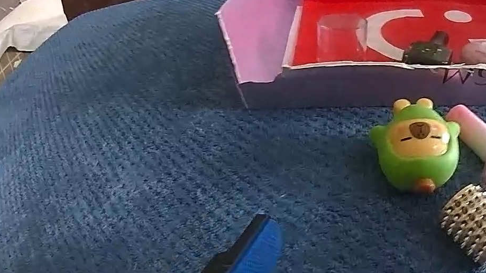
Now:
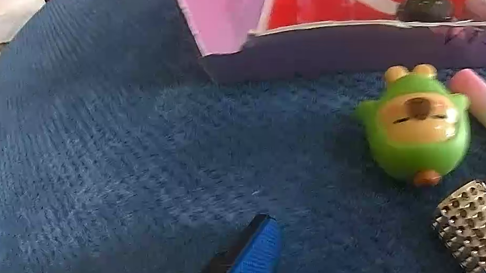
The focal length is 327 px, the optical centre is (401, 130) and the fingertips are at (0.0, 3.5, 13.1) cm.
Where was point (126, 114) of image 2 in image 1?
[163, 127]
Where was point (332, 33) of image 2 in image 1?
[350, 70]
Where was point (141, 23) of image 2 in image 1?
[175, 51]
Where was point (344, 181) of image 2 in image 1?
[358, 189]
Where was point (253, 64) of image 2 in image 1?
[283, 92]
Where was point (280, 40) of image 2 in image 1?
[306, 74]
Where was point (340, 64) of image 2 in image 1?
[355, 97]
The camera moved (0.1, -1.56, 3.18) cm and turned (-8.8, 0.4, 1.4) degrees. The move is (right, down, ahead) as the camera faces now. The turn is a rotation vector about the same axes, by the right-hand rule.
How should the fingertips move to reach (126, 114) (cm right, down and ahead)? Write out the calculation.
Match in image 1: (163, 127)
Lens distortion: too large to triangulate
Depth ≈ 13.9 cm
Right of the camera ≈ -15.9 cm
Down from the camera ≈ -0.9 cm
Offset = (right, down, depth) − fingertips = (-15.9, -0.9, 13.9) − (0.0, 3.5, 13.1) = (-15.9, -4.4, 0.8) cm
If I closed now, would that point be between the fingertips? no
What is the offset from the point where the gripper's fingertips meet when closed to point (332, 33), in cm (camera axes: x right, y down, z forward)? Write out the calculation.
Match in image 1: (350, 70)
Lens distortion: too large to triangulate
Depth ≈ 14.1 cm
Right of the camera ≈ -3.1 cm
Down from the camera ≈ -4.4 cm
Offset = (right, down, depth) − fingertips = (-3.1, -4.4, 14.1) − (0.0, 3.5, 13.1) = (-3.1, -7.9, 1.0) cm
If I closed now, would that point be between the fingertips? no
